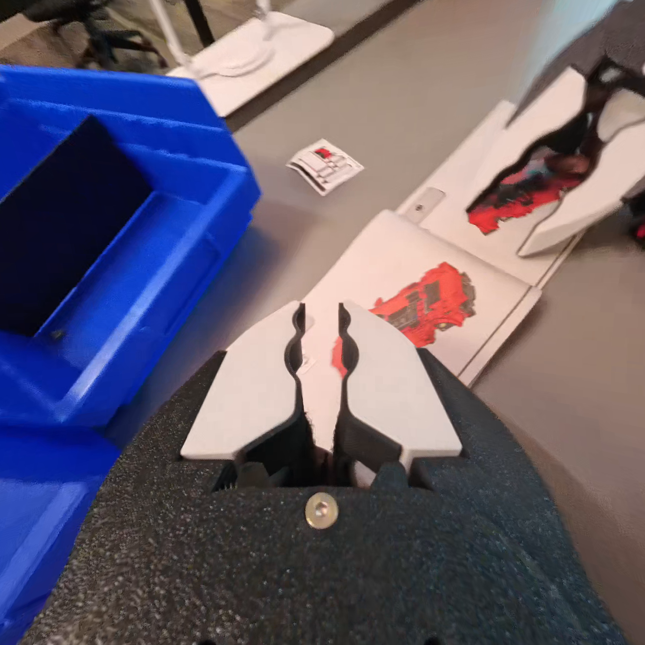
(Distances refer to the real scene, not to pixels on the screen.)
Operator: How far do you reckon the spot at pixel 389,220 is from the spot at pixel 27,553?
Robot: The distance is about 29.6 centimeters.
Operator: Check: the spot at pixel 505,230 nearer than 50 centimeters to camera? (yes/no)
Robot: yes
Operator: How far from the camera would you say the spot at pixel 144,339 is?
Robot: The camera is 17.6 centimeters from the spot at pixel 144,339.
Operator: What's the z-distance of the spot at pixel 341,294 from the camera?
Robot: About 21.8 centimeters from the camera.
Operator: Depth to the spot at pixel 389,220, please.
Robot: Estimated at 23.2 centimeters.
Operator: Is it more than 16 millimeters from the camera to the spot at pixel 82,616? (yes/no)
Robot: yes
